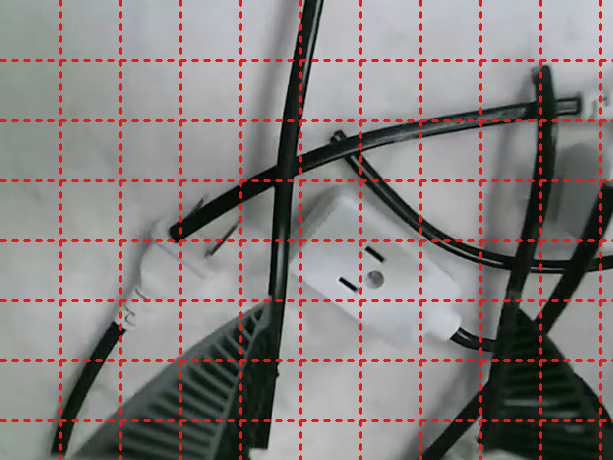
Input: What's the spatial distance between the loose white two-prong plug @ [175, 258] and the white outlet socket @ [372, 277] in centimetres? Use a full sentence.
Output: The distance separating the loose white two-prong plug @ [175, 258] and the white outlet socket @ [372, 277] is roughly 6.0 centimetres.
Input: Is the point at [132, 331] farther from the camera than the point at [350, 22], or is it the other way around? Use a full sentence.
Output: Comparing the point at [132, 331] with the point at [350, 22], the object at greater depth is the point at [132, 331].
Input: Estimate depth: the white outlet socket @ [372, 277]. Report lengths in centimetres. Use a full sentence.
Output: The distance between the lens and the white outlet socket @ [372, 277] is 14.7 centimetres.
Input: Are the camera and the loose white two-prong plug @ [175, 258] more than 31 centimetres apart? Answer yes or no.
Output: No
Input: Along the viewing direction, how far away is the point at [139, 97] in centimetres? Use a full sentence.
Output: The estimated depth of the point at [139, 97] from the camera is 14.6 centimetres.
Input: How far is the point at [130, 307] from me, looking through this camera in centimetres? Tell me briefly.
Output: The depth of the point at [130, 307] is 15.7 centimetres.
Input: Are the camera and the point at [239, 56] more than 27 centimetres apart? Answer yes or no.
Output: No
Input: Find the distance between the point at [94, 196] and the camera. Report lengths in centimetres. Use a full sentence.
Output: In this image, the depth of the point at [94, 196] is roughly 15.4 centimetres.
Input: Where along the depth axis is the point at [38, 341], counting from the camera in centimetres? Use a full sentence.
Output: The image puts the point at [38, 341] at a depth of 16.6 centimetres.
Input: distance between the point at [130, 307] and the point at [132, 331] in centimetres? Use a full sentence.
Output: In the real scene, the point at [130, 307] and the point at [132, 331] are separated by 1.4 centimetres, point to point.
